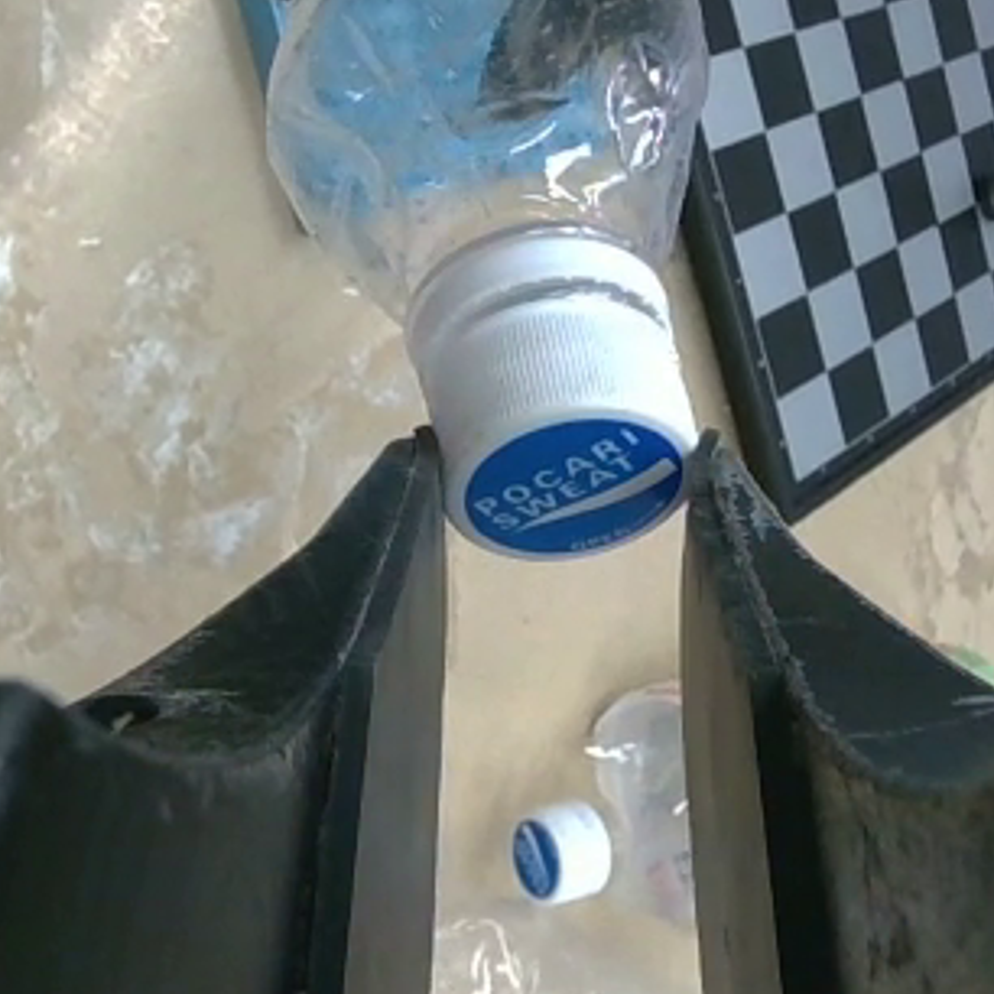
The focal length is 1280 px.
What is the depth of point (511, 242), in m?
0.149
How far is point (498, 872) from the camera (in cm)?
44.4
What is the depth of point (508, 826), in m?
0.450
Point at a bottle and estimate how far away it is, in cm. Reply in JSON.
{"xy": [492, 60], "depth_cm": 16.3}
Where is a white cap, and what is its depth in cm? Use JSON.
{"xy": [540, 336], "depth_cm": 14.2}
